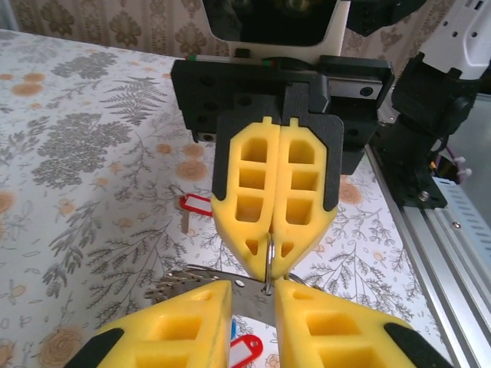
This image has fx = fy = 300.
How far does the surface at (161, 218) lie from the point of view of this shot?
~0.315 m

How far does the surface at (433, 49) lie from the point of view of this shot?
~0.347 m

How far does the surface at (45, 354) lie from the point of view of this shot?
~0.212 m

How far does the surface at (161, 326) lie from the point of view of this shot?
~0.070 m

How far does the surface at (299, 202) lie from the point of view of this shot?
~0.119 m

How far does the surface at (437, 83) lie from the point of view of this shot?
~0.349 m

